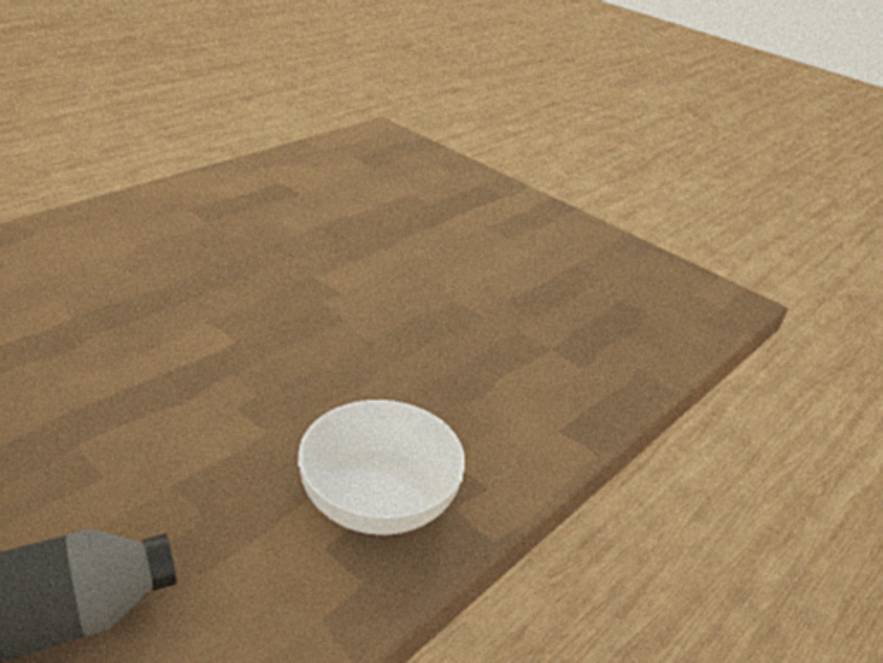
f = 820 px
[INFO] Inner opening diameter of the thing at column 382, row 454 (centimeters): 10.7 cm
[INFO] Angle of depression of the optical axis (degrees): 35 deg
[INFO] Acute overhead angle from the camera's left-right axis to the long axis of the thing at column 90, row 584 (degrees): 26 deg
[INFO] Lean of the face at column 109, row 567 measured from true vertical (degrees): 49 deg
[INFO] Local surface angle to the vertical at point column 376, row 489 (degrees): 90 deg
